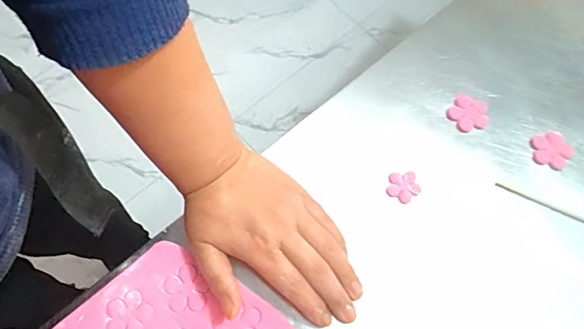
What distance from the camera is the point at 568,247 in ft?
1.243

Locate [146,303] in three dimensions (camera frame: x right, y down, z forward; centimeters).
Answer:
(-10.9, 10.3, 33.9)

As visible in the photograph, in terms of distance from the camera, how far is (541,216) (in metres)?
0.378

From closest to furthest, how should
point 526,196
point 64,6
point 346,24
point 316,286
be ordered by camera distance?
point 64,6 < point 316,286 < point 526,196 < point 346,24

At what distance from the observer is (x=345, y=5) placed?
1.455 meters

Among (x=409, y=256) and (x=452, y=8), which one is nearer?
(x=409, y=256)

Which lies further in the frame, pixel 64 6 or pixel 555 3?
pixel 555 3

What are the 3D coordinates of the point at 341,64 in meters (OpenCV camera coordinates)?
(0.150, -0.305, 1.387)

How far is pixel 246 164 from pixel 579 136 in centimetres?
28.8

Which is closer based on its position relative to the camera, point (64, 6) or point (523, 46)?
point (64, 6)

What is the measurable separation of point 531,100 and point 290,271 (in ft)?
0.890

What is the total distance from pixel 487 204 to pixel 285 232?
7.18 inches

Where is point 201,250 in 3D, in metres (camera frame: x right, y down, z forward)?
(-0.064, 0.061, 0.323)

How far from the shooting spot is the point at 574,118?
0.403m

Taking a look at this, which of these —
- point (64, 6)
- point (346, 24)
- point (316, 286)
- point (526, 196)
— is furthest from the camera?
point (346, 24)

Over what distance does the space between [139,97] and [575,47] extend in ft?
1.308

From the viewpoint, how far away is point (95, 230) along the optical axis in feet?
1.464

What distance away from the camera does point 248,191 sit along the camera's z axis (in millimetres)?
329

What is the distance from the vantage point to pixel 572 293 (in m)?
0.385

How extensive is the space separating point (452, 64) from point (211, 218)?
265 mm

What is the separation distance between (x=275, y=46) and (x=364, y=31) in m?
0.287

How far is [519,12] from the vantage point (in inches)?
18.45

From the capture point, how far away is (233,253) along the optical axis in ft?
1.067
